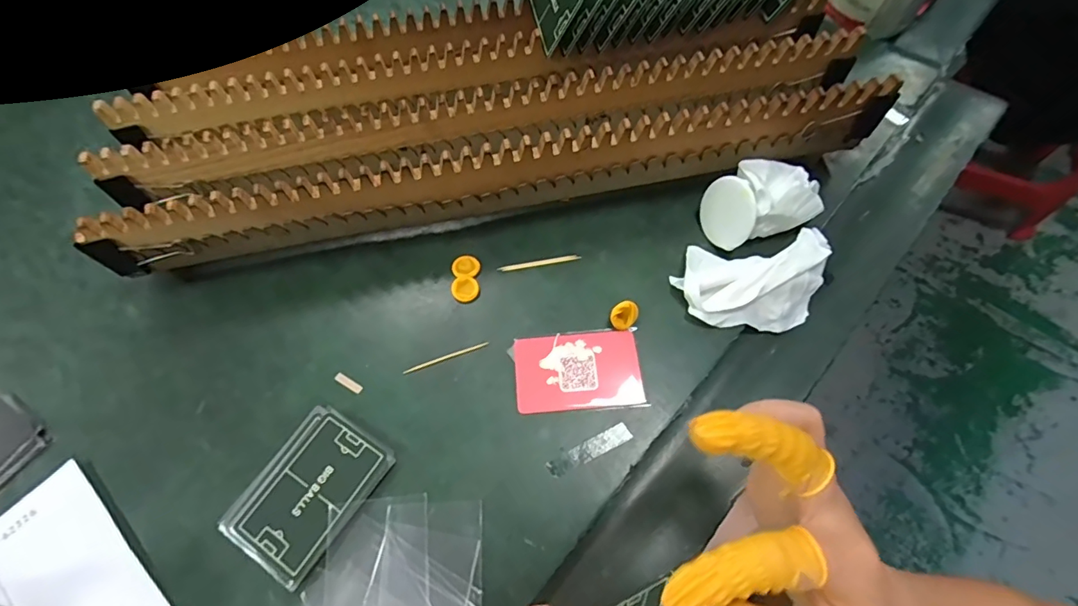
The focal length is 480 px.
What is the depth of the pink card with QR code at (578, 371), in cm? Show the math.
Endpoints: (515, 376), (640, 366)
Physical span ≈ 8.8 cm
Span in pixels = √((640 - 515)² + (376 - 366)²) = 125 px
Depth = focal length × physical span / span in pixels = 480 × 8.8 / 125 = 33.8 cm
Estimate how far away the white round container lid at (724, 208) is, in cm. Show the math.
Endpoints: (727, 175), (727, 251)
Physical span ≈ 5.7 cm
Span in pixels = 251 - 175 = 76 px
Depth = focal length × physical span / span in pixels = 480 × 5.7 / 76 = 36.0 cm
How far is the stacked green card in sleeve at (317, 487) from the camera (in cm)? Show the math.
Endpoints: (361, 428), (255, 561)
Physical span ≈ 10.6 cm
Span in pixels = √((361 - 255)² + (561 - 428)²) = 170 px
Depth = focal length × physical span / span in pixels = 480 × 10.6 / 170 = 29.9 cm
